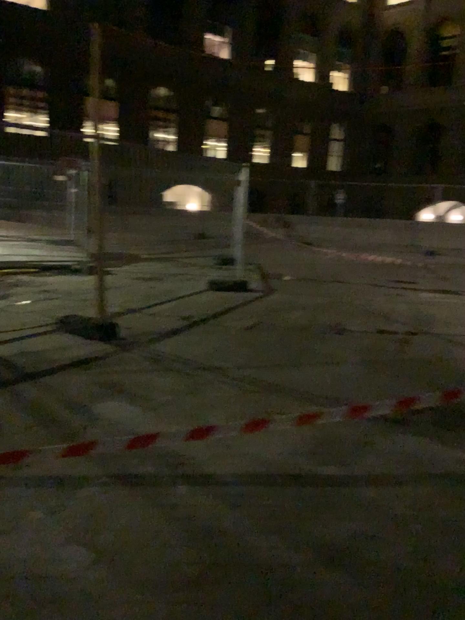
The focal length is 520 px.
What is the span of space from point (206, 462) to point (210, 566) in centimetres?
82

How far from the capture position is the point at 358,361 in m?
4.59

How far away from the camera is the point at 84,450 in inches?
113

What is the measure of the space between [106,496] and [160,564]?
55 centimetres

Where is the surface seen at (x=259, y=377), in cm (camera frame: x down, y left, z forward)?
(60, -22, 412)

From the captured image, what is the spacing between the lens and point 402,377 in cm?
427

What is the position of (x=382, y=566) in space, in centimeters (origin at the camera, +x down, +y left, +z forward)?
(104, -59, 203)

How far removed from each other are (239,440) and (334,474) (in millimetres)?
621

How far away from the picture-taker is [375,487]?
2625 millimetres

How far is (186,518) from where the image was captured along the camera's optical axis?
228 centimetres

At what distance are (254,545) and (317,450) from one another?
0.98 meters

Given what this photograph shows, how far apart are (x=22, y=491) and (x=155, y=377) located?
5.34 feet

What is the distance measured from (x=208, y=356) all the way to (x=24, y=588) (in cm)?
285

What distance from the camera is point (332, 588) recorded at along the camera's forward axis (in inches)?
74.9

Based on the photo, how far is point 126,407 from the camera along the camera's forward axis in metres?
3.46

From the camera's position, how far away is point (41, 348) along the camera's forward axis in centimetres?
454

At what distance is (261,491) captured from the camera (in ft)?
8.29

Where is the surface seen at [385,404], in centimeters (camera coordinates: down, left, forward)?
(73, -111, 371)
